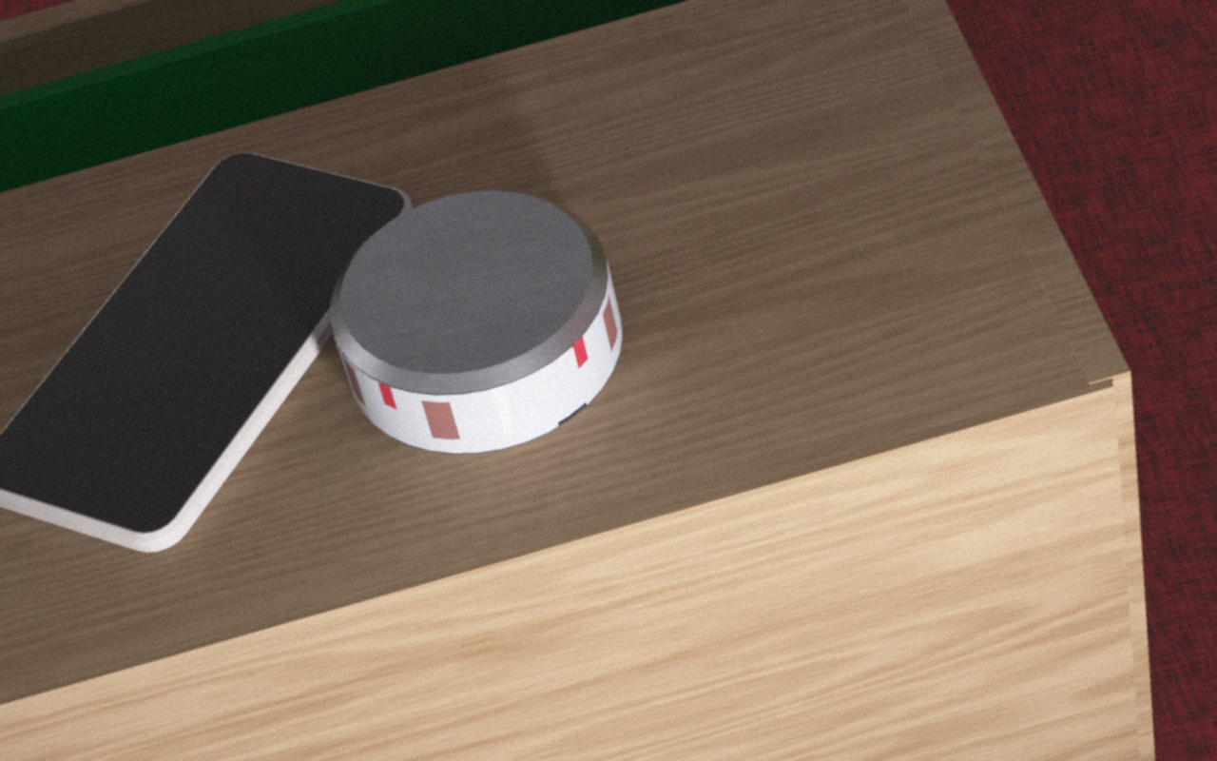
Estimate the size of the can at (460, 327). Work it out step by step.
Physical span ≈ 8.3 cm
Edge pixels: (342, 361), (612, 284)
Span in pixels = √((612 - 342)² + (361 - 284)²) = 281 px
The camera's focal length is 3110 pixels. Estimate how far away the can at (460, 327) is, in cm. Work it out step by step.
Distance from the camera = focal length × physical span / span in pixels = 3110 × 8.3 / 281 = 91.9 cm
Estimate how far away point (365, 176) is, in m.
1.025
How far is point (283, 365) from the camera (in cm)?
95.9
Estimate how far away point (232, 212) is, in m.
1.011
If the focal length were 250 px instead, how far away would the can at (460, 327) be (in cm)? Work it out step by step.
Distance from the camera = focal length × physical span / span in pixels = 250 × 8.3 / 281 = 7.4 cm
